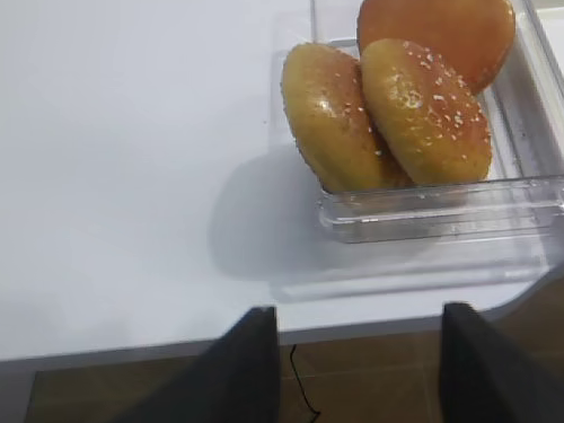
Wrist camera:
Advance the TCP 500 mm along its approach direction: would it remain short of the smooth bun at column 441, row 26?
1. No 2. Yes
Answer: 1. No
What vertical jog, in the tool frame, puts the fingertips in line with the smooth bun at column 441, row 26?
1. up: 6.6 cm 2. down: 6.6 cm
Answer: 1. up: 6.6 cm
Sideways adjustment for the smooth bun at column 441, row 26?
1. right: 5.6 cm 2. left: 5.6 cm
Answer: 1. right: 5.6 cm
